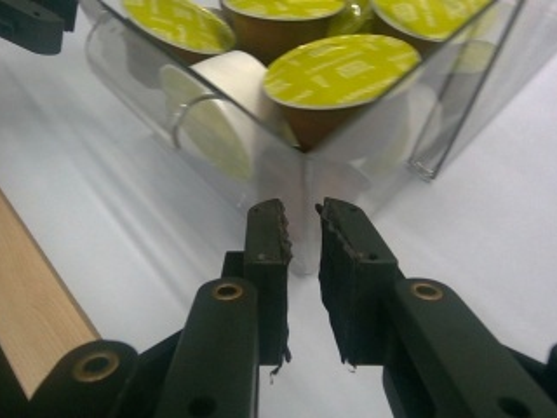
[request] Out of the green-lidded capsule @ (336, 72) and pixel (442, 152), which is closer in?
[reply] The green-lidded capsule @ (336, 72)
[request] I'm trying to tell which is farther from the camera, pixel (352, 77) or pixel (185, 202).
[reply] Pixel (185, 202)
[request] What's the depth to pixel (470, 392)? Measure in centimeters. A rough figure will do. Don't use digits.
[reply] Five centimetres
